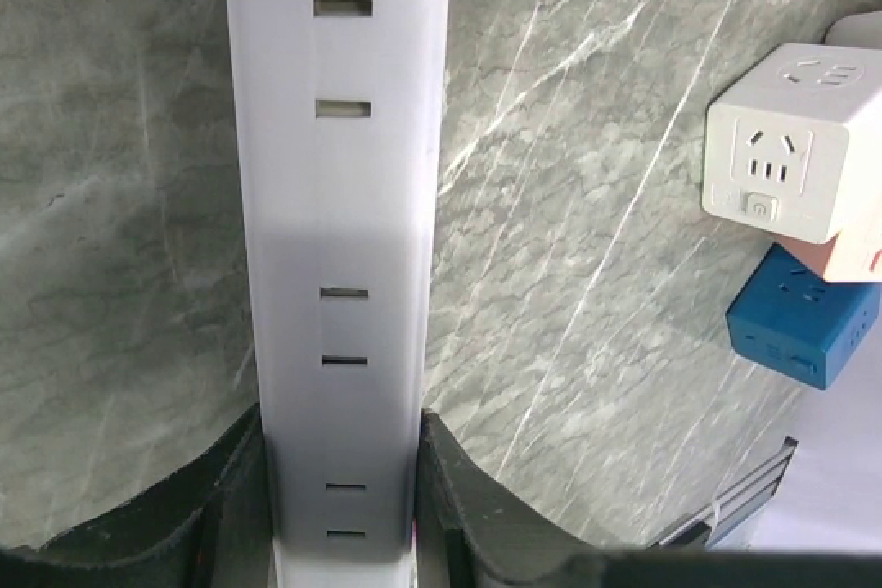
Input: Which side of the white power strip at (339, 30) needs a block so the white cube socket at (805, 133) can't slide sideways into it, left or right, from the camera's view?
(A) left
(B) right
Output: B
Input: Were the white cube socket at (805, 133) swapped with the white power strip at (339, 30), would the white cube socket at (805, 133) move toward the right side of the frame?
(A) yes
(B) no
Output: B
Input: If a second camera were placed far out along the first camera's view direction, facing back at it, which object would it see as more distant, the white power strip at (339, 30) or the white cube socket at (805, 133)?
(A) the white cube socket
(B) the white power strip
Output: B
